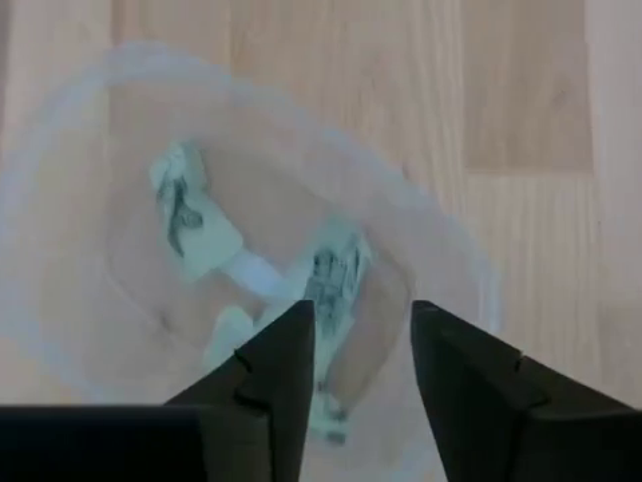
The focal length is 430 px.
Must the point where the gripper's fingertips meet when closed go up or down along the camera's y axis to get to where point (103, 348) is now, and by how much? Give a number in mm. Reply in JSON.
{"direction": "down", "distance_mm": 23}

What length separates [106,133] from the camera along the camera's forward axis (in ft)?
0.579

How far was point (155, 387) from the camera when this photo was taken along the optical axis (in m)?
0.164

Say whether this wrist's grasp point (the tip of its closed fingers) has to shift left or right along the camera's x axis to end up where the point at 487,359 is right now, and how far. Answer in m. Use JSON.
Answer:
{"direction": "right", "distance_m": 0.018}

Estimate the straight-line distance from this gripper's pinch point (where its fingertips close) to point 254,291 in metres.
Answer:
0.066

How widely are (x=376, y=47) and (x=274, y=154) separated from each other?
60 mm

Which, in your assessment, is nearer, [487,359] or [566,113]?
[487,359]

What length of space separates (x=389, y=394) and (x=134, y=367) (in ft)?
0.321

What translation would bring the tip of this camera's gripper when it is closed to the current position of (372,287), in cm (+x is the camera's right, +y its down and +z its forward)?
(0.9, -0.2, 5.5)

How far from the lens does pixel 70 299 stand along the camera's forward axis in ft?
0.560

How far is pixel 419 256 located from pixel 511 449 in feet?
0.351

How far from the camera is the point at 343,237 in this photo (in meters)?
0.165

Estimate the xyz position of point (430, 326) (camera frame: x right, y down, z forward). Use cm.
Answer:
(2.3, 1.8, 9.0)

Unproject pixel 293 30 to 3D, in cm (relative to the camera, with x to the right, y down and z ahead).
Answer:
(-1.1, -8.6, 17.7)

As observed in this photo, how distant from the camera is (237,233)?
0.167 m

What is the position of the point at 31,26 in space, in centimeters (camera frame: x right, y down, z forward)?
(-12.4, -9.2, 18.4)

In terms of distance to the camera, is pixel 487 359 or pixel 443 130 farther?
pixel 443 130

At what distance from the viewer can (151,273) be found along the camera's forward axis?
16.8cm

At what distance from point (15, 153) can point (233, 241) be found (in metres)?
0.102

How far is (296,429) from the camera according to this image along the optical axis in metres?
0.078

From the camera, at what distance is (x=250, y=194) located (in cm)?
17.0

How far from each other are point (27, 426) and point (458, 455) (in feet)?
0.231

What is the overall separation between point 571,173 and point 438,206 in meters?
0.053

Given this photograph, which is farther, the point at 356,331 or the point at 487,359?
the point at 356,331

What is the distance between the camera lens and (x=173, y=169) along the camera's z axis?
171mm
